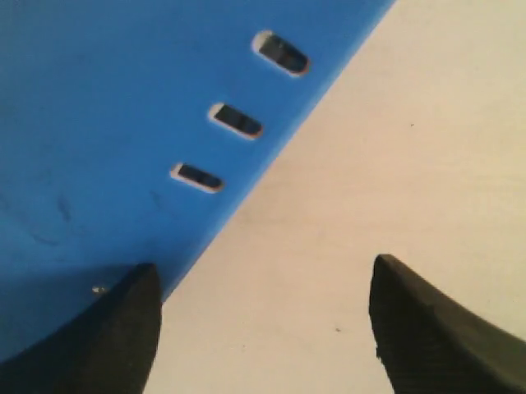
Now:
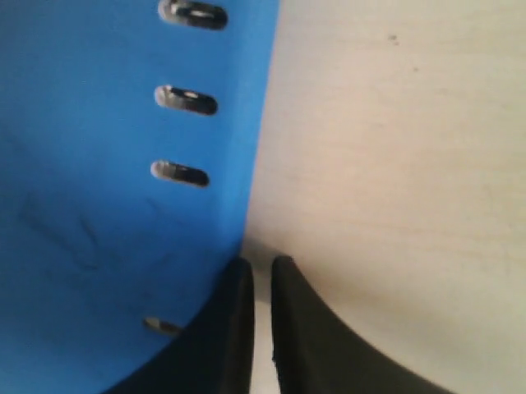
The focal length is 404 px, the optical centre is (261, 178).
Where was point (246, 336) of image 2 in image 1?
on the gripper
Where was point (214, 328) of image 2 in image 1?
on the gripper
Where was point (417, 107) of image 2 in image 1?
out of view
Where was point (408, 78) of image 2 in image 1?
out of view
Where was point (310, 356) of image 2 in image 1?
on the gripper
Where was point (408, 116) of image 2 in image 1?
out of view
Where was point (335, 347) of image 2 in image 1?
on the gripper
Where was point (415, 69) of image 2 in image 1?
out of view
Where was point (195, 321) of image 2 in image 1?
on the gripper
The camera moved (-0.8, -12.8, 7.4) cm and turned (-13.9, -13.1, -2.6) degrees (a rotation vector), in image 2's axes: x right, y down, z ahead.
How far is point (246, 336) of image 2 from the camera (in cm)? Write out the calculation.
Match in image 1: it moves with the camera, so can't triangulate
Estimated depth ≈ 9.4 cm
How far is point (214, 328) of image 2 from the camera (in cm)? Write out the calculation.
Match in image 1: it moves with the camera, so can't triangulate
Estimated depth ≈ 8.1 cm
